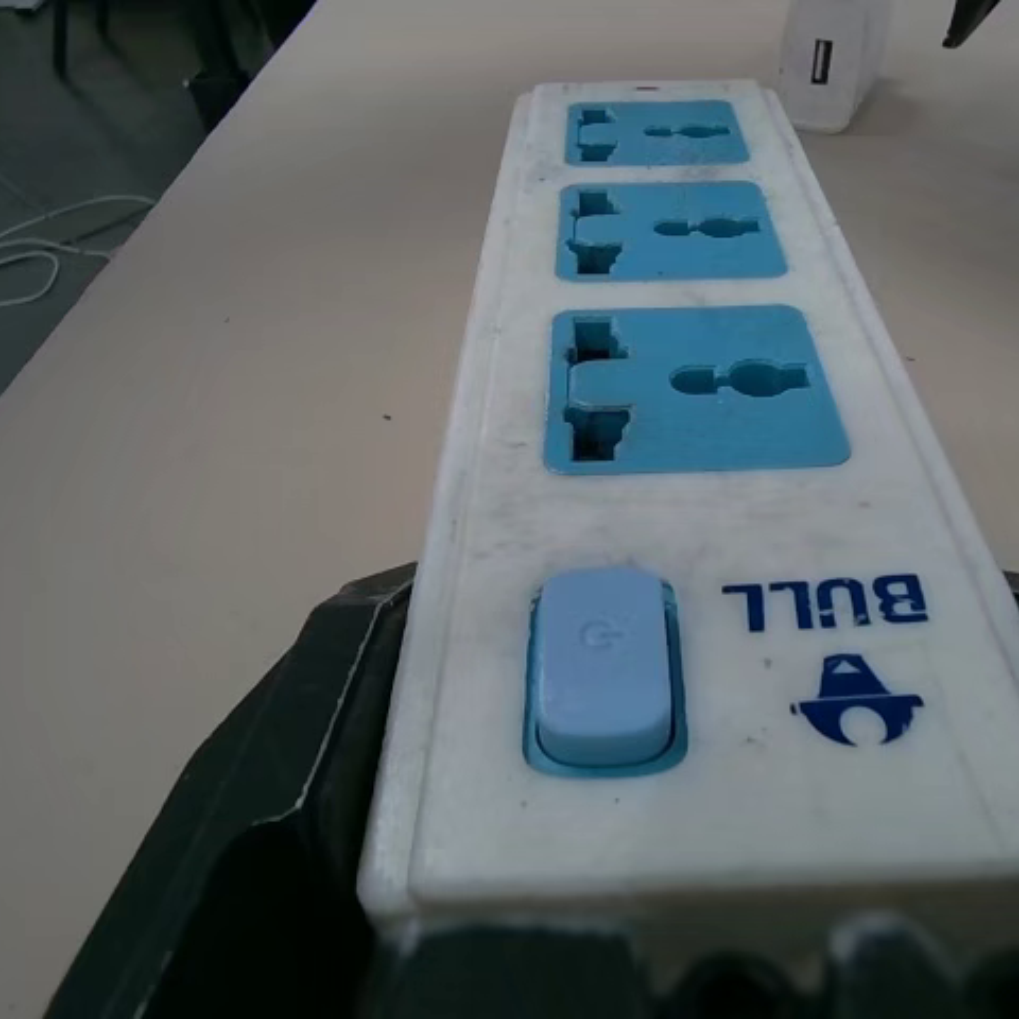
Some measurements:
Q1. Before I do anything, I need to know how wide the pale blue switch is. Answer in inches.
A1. 0.4 inches

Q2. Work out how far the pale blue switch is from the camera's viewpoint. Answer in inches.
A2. 2.6 inches

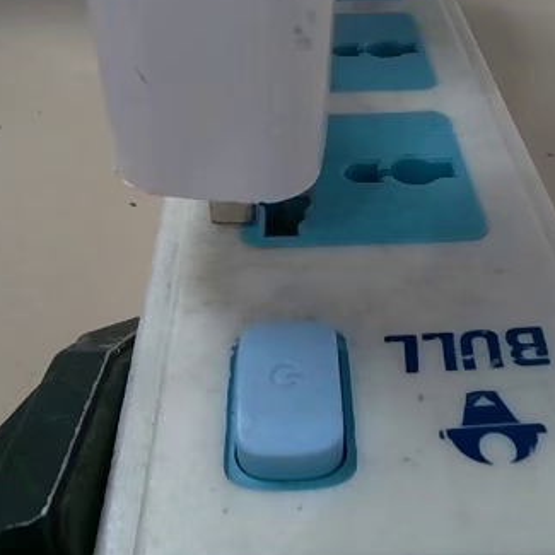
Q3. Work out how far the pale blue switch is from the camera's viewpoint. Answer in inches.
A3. 2.7 inches

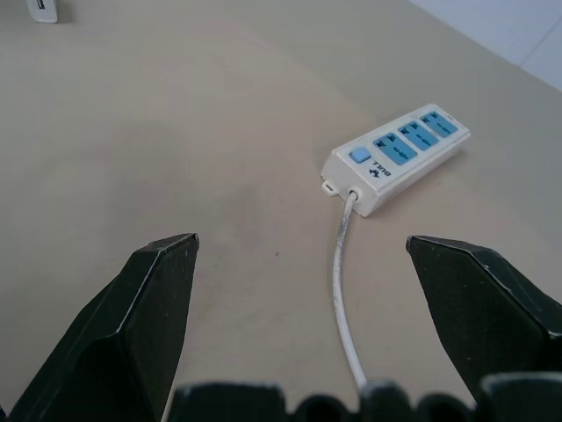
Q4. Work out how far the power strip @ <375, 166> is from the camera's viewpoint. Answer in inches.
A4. 10.9 inches

